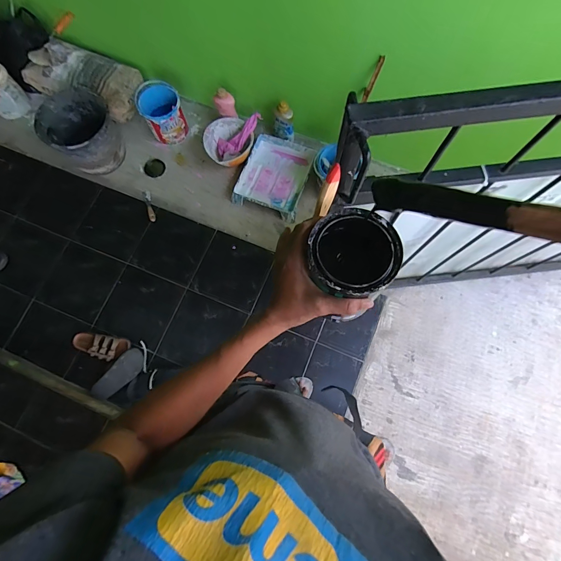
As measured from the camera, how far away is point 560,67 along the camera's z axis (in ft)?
3.606

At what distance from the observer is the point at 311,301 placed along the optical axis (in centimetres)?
37.1

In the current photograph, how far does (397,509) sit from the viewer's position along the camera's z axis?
0.254m

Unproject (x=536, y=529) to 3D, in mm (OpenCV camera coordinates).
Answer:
(914, 888, 1172)

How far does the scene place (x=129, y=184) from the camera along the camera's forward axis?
61.17 inches

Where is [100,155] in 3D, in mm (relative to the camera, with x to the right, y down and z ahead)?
(-783, -544, 1431)

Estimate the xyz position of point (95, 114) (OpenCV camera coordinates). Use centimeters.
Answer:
(-84.1, -75.5, 149.6)

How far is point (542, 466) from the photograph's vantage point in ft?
3.972

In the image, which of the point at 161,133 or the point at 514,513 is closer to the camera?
the point at 514,513

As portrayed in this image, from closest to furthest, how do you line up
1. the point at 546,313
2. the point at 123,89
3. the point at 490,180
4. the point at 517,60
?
the point at 490,180, the point at 517,60, the point at 546,313, the point at 123,89

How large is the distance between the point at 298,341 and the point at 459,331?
66.6cm

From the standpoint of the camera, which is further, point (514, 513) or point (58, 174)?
point (58, 174)

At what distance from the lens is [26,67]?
1.577 metres

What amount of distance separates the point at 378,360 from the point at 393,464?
1.228 feet

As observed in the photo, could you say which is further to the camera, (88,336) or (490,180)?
(88,336)

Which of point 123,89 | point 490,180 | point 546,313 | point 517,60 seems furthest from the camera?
point 123,89

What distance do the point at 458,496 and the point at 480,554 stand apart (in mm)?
183

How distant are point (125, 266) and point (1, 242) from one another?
572mm

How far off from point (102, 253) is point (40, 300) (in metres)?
0.313

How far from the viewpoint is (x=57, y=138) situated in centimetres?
146.1

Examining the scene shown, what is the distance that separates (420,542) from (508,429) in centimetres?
134.9

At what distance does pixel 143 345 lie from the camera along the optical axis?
1350 mm

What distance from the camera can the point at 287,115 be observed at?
56.50 inches
